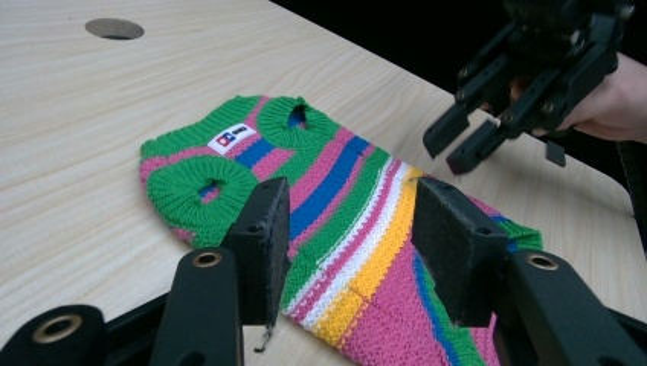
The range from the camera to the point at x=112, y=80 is 263 mm.
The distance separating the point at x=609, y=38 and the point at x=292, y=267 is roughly 238 mm.
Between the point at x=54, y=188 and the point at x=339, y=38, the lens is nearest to the point at x=54, y=188.
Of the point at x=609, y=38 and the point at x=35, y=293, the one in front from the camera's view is the point at x=35, y=293.
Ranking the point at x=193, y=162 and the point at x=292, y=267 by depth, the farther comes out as the point at x=193, y=162.
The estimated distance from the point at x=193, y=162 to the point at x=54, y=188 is 74 mm.
